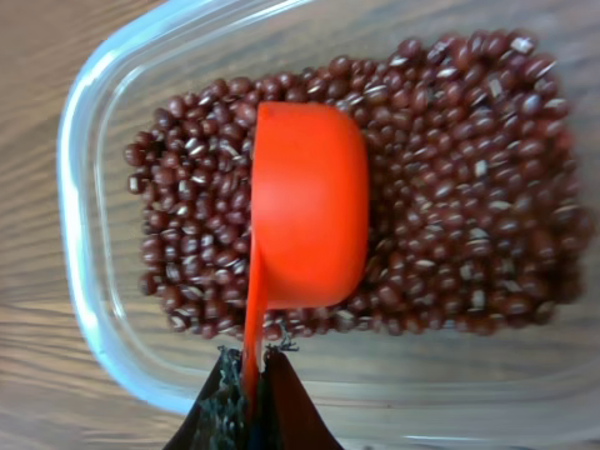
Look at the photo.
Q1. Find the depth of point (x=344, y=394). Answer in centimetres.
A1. Point (x=344, y=394) has a depth from the camera of 17.0 cm.

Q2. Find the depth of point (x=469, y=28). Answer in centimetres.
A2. Point (x=469, y=28) has a depth from the camera of 15.0 cm.

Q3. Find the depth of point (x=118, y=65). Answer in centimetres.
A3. Point (x=118, y=65) has a depth from the camera of 20.5 cm.

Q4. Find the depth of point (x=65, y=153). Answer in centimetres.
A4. Point (x=65, y=153) has a depth from the camera of 21.8 cm.

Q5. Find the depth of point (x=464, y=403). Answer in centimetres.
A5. Point (x=464, y=403) has a depth from the camera of 15.4 cm.

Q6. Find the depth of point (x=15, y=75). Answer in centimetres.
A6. Point (x=15, y=75) has a depth from the camera of 24.0 cm.

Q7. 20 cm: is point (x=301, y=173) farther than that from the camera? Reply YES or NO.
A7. NO

